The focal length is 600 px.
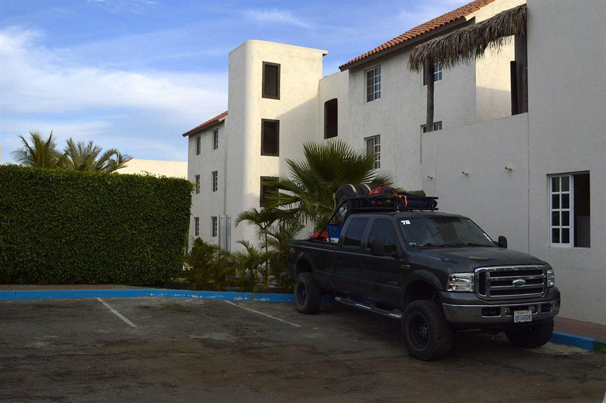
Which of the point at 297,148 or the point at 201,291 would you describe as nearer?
the point at 201,291

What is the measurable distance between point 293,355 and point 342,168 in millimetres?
6579

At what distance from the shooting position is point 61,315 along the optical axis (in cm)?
1106

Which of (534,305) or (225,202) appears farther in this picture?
(225,202)

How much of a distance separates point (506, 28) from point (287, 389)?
370 inches

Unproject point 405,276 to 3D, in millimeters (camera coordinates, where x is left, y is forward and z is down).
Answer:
(-1468, 8570, 1065)

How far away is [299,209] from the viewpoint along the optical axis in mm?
14203

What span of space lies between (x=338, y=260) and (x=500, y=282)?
331 centimetres

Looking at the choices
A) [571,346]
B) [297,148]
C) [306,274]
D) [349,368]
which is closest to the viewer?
[349,368]

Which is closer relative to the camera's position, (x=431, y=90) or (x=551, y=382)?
(x=551, y=382)

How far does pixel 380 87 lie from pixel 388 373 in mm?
16148

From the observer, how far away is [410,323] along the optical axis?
326 inches

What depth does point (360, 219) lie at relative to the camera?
1032 centimetres

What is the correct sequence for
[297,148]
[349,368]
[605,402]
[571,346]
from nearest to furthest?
[605,402] → [349,368] → [571,346] → [297,148]

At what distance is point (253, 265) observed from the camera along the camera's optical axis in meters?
14.5

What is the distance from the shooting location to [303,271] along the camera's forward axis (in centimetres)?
1220

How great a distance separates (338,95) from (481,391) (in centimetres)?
2158

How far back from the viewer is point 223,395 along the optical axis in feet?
20.2

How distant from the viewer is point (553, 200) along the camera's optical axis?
11.7 meters

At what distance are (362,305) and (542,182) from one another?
185 inches

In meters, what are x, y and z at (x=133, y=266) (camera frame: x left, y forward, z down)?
(4.42, 15.66, 1.69)

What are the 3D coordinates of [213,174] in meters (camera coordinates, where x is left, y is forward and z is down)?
(4.91, 32.94, -1.46)

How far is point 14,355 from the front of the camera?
25.2ft
